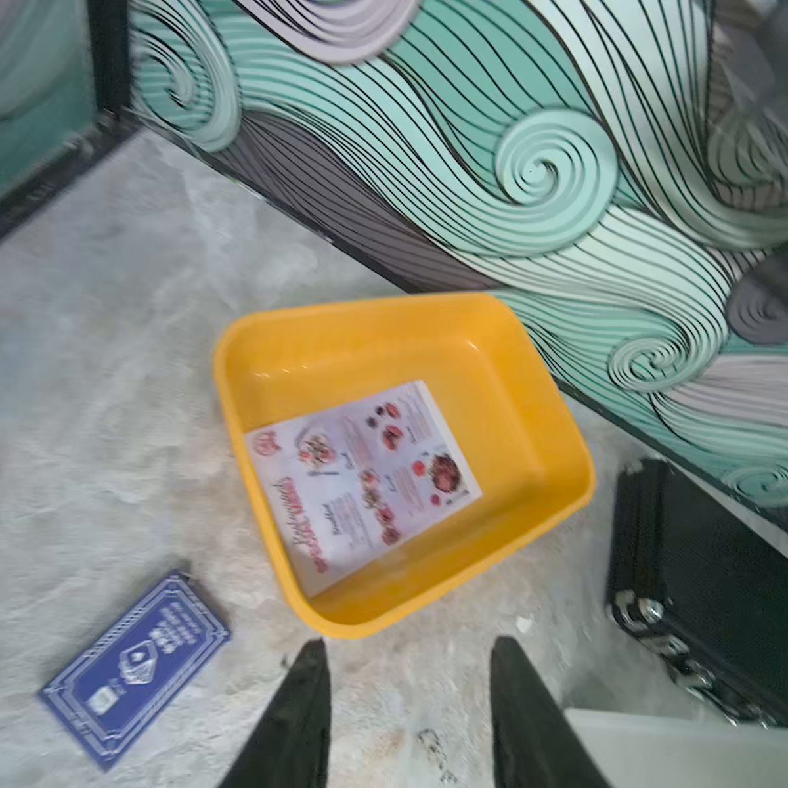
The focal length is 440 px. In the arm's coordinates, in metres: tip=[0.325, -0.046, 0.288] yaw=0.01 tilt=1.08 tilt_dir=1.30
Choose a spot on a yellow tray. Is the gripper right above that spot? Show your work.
Yellow tray: at (306, 359)
Going straight down, the gripper lands at: (224, 677)
Error right in the picture ≈ 0.023 m
Error up in the picture ≈ 0.256 m
Picture right, in the arm's axes = (cos(yaw), sin(yaw)) = (cos(0.01), sin(0.01)) = (1.000, 0.010)
Picture up, in the arm's axes = (-sin(yaw), cos(yaw)) = (-0.010, 1.000)
Move = error right × picture right + error up × picture up = 0.023 × (1.000, 0.010) + 0.256 × (-0.010, 1.000) = (0.020, 0.256) m
Goal = tip + move = (0.325, -0.046) + (0.020, 0.256) = (0.345, 0.210) m
Length of the move = √(0.020² + 0.256²) = 0.257 m
Lined up (within 0.02 m)? 0.257 ≥ 0.02, so no
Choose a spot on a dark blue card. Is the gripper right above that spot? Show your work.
Dark blue card: at (117, 685)
Going straight down, the gripper lands at: (224, 677)
Error right in the picture ≈ -0.064 m
Error up in the picture ≈ -0.005 m
Picture right, in the arm's axes = (cos(yaw), sin(yaw)) = (cos(0.01), sin(0.01)) = (1.000, 0.010)
Picture up, in the arm's axes = (-sin(yaw), cos(yaw)) = (-0.010, 1.000)
Move = error right × picture right + error up × picture up = -0.064 × (1.000, 0.010) + (-0.005) × (-0.010, 1.000) = (-0.064, -0.006) m
Goal = tip + move = (0.325, -0.046) + (-0.064, -0.006) = (0.261, -0.052) m
Length of the move = √((-0.064)² + (-0.006)²) = 0.064 m
Lined up (within 0.02 m)? 0.064 ≥ 0.02, so no
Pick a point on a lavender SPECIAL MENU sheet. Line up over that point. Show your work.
Lavender SPECIAL MENU sheet: at (362, 471)
Going straight down, the gripper lands at: (224, 677)
Error right in the picture ≈ 0.094 m
Error up in the picture ≈ 0.161 m
Picture right, in the arm's axes = (cos(yaw), sin(yaw)) = (cos(0.01), sin(0.01)) = (1.000, 0.010)
Picture up, in the arm's axes = (-sin(yaw), cos(yaw)) = (-0.010, 1.000)
Move = error right × picture right + error up × picture up = 0.094 × (1.000, 0.010) + 0.161 × (-0.010, 1.000) = (0.092, 0.162) m
Goal = tip + move = (0.325, -0.046) + (0.092, 0.162) = (0.417, 0.116) m
Length of the move = √(0.092² + 0.162²) = 0.186 m
Already lined up (within 0.02 m)? 0.186 ≥ 0.02, so no
